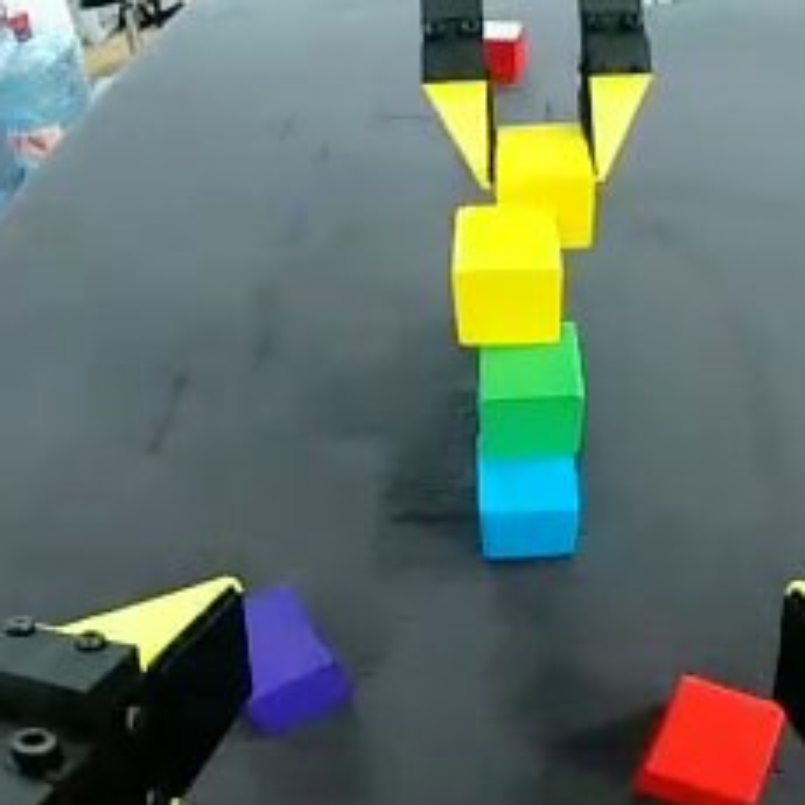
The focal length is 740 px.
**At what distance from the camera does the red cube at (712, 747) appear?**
around 6.4in

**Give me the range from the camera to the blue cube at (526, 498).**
around 8.6in

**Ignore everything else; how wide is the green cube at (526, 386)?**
around 1.1in

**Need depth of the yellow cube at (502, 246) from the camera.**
around 8.3in

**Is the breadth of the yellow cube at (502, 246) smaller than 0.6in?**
no

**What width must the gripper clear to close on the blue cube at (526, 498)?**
around 1.2in

